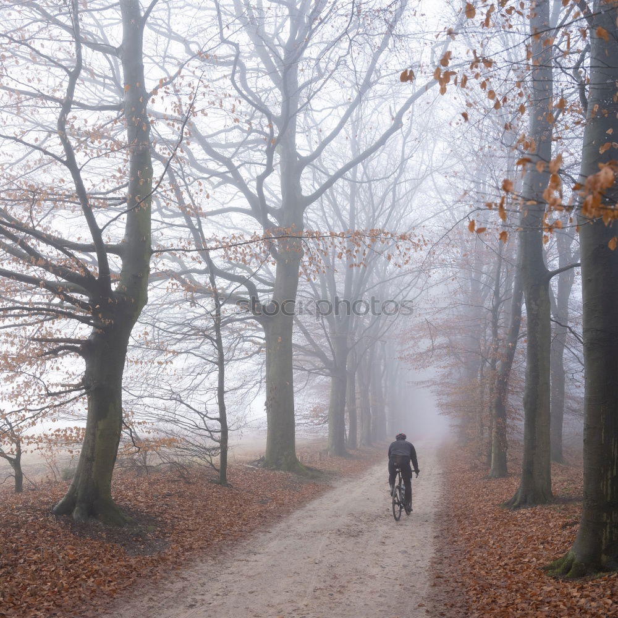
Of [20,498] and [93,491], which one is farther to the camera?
[20,498]

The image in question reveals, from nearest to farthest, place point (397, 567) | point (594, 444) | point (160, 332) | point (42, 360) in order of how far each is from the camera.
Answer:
point (594, 444) < point (397, 567) < point (42, 360) < point (160, 332)

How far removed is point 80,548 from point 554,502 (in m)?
8.51

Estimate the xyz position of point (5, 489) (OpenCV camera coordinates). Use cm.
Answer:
(-726, 433, 1272)

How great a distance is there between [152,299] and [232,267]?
110 inches

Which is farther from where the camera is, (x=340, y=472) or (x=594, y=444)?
(x=340, y=472)

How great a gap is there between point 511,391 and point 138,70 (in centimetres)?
1423

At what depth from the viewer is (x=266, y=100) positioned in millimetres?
17172

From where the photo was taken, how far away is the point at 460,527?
32.6 feet

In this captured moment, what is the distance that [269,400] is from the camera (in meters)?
16.8

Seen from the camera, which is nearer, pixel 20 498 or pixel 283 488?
pixel 20 498

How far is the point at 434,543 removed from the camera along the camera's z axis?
8.79 meters

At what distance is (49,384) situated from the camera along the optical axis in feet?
32.0

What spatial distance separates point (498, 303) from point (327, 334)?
8.97m

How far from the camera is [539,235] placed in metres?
11.7

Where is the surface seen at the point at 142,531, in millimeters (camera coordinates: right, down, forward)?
(-2588, 3462, 8258)

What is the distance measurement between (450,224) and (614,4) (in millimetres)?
19740

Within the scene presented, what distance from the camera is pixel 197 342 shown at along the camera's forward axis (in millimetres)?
18266

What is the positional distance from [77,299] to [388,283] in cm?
2740

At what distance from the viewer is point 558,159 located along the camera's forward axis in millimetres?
2889

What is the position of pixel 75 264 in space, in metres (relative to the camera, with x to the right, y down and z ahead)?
(-4.04, -0.77, 9.20)

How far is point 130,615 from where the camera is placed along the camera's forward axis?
542cm

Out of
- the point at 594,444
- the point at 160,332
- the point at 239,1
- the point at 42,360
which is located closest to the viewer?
the point at 594,444
